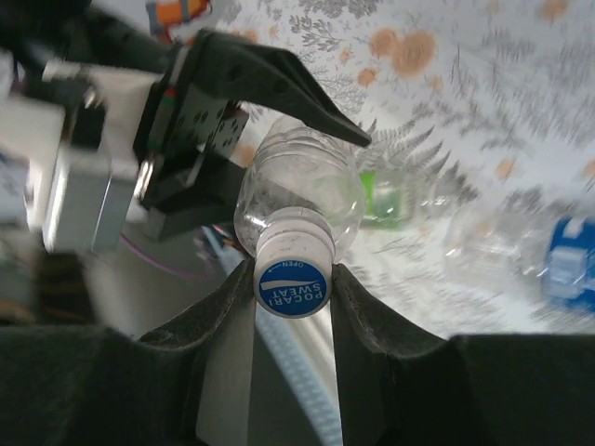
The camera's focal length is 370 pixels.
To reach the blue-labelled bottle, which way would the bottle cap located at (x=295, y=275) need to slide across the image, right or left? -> right
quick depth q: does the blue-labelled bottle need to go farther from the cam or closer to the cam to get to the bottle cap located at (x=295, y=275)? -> closer
